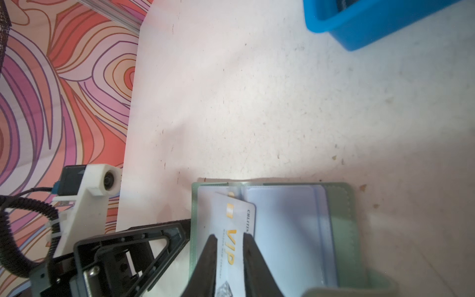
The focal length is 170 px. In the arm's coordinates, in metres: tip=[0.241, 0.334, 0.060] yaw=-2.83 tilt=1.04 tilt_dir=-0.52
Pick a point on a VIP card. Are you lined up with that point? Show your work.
VIP card: pixel (235, 218)
Spot straight below the gripper: (265, 231)
Error right in the picture ≈ -0.030 m
Error up in the picture ≈ 0.005 m
Picture right, in the arm's axes = (cos(yaw), sin(yaw)) = (cos(-2.83), sin(-2.83)) = (-0.952, -0.307)
Picture up, in the arm's axes = (-sin(yaw), cos(yaw)) = (0.307, -0.952)
Move = error right × picture right + error up × picture up = -0.030 × (-0.952, -0.307) + 0.005 × (0.307, -0.952) = (0.030, 0.004) m
New position = tip + move = (0.241, 0.334) + (0.030, 0.004) = (0.271, 0.338) m
Distance to move = √(0.030² + 0.004²) = 0.030 m
Lined up (within 0.02 m)? 0.030 ≥ 0.02, so no
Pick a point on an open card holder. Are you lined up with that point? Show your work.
Open card holder: pixel (339, 218)
Spot straight below the gripper: (265, 231)
Error right in the picture ≈ 0.046 m
Error up in the picture ≈ 0.013 m
Picture right, in the arm's axes = (cos(yaw), sin(yaw)) = (cos(-2.83), sin(-2.83)) = (-0.952, -0.307)
Picture up, in the arm's axes = (-sin(yaw), cos(yaw)) = (0.307, -0.952)
Move = error right × picture right + error up × picture up = 0.046 × (-0.952, -0.307) + 0.013 × (0.307, -0.952) = (-0.040, -0.026) m
New position = tip + move = (0.241, 0.334) + (-0.040, -0.026) = (0.201, 0.308) m
Distance to move = √((-0.040)² + (-0.026)²) = 0.048 m
Lined up (within 0.02 m)? 0.048 ≥ 0.02, so no
